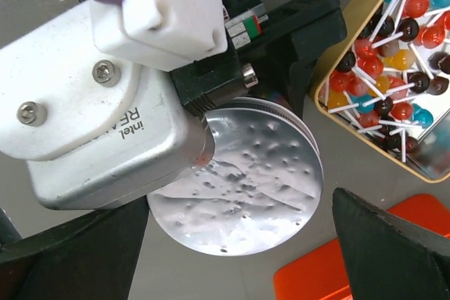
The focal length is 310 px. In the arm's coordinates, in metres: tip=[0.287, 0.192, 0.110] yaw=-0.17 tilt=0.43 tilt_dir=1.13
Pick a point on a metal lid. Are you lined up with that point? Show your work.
Metal lid: at (256, 194)
Where the gripper would land: (240, 196)
Offset right in the picture ≈ 0.008 m
Offset up in the picture ≈ 0.001 m
Picture right, in the arm's axes = (cos(yaw), sin(yaw)) = (cos(-0.17), sin(-0.17)) = (0.986, -0.169)
Picture up, in the arm's axes = (-sin(yaw), cos(yaw)) = (0.169, 0.986)
Move = offset right * picture right + offset up * picture up = 0.008 * (0.986, -0.169) + 0.001 * (0.169, 0.986) = (0.008, 0.000) m
Target = tip + move = (0.287, 0.192) + (0.008, 0.000) = (0.295, 0.192) m
Distance to move = sqrt(0.008^2 + 0.000^2) = 0.008 m
Lined up (within 0.02 m)? 0.008 < 0.02, so yes
